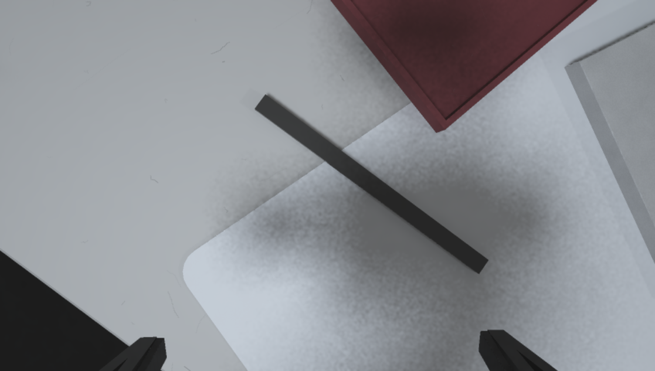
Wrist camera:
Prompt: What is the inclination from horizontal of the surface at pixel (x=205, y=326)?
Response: 0°

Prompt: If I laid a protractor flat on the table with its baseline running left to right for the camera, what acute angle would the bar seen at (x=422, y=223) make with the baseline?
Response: 36°

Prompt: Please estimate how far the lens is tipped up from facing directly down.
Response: 6°

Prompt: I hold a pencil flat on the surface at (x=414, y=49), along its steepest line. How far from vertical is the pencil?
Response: 90°

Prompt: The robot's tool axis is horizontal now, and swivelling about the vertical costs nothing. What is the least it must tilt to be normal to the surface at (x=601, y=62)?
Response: 90°

